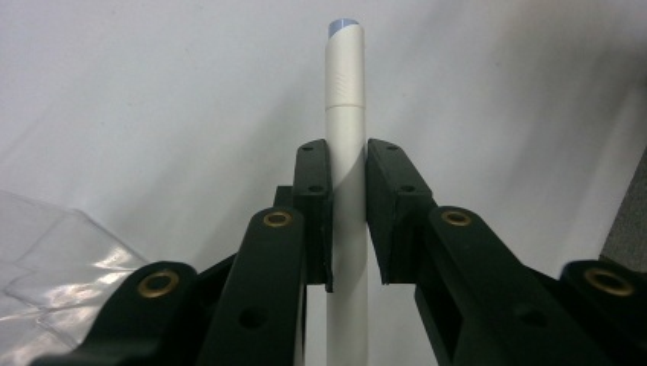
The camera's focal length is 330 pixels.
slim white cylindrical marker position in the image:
(345,98)
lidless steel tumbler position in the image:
Not found
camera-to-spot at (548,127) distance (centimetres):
18
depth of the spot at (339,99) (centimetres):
10
